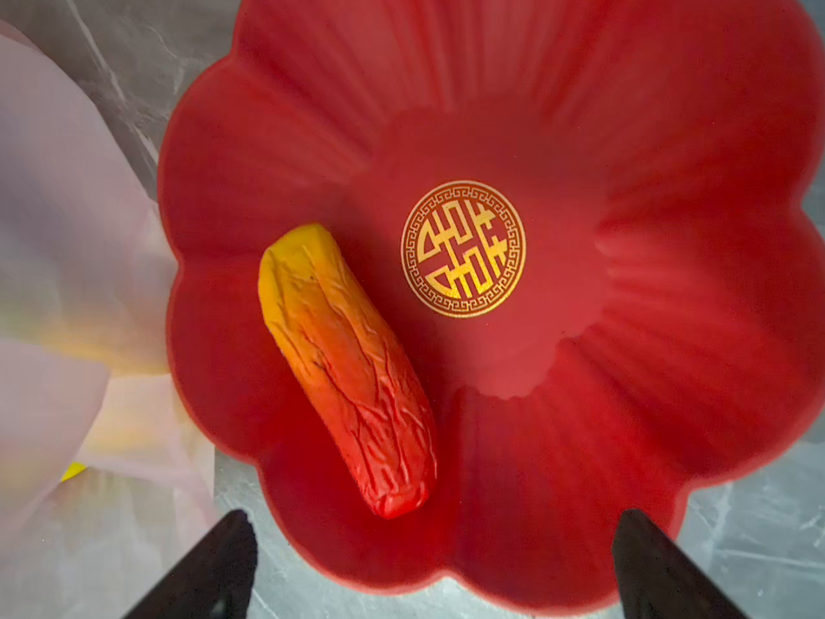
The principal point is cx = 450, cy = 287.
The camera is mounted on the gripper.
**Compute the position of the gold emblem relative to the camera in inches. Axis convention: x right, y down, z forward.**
(0.4, -0.7, 8.1)

